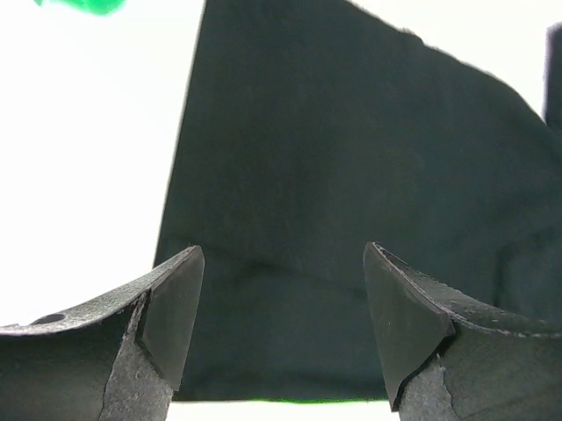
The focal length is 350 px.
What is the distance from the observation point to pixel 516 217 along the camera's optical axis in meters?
0.406

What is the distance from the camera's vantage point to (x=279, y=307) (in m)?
0.315

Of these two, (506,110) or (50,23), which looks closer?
(50,23)

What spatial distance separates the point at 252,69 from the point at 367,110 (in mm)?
113

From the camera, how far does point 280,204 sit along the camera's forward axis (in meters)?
0.301

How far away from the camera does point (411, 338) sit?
0.094 m

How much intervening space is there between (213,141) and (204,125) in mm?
14

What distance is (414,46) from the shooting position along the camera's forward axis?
325 mm

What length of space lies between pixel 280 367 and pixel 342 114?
0.242 meters

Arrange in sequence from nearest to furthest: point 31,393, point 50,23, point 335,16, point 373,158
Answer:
point 31,393 → point 50,23 → point 335,16 → point 373,158

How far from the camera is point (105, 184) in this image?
251mm

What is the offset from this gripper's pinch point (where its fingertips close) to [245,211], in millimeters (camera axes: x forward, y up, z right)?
(141, 19, -32)

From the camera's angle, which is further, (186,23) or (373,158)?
(373,158)

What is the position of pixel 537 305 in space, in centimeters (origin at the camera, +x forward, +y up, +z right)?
(44.0, -12.2, 32.6)

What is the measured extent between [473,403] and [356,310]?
0.946 feet

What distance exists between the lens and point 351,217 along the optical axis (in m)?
0.329

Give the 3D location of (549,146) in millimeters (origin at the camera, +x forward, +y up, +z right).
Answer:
(403, 77, 313)

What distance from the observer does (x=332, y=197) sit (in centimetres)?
31.8

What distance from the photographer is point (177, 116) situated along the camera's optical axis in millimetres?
261

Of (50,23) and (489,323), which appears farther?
(50,23)

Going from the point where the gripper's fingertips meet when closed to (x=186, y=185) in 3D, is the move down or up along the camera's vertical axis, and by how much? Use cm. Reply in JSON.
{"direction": "up", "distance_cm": 3.9}

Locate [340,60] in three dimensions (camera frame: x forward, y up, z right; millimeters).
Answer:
(300, 132, 48)

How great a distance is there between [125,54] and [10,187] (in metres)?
0.120

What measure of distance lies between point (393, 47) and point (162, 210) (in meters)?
0.253

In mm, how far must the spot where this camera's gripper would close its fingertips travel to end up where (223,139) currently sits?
154

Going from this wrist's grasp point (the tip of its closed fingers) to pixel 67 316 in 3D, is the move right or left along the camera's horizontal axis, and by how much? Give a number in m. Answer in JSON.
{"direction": "left", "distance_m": 0.048}

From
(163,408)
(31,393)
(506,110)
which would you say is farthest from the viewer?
(506,110)
